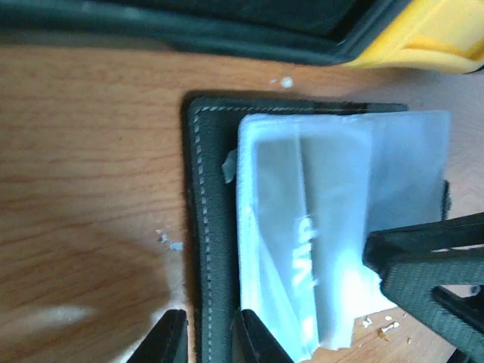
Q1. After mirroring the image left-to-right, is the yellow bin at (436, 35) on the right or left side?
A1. left

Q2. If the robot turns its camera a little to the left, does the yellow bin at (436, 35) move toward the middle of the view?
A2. no

